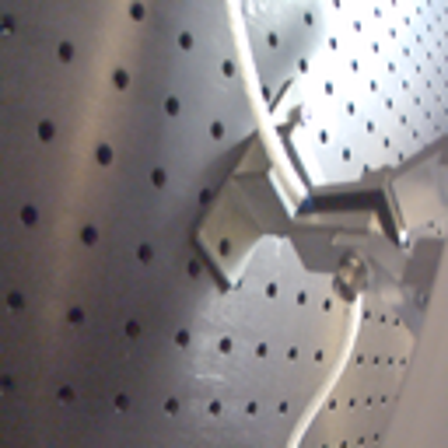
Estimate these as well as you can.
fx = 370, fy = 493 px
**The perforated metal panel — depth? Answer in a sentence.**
The distance between the lens and the perforated metal panel is 14.2 centimeters.

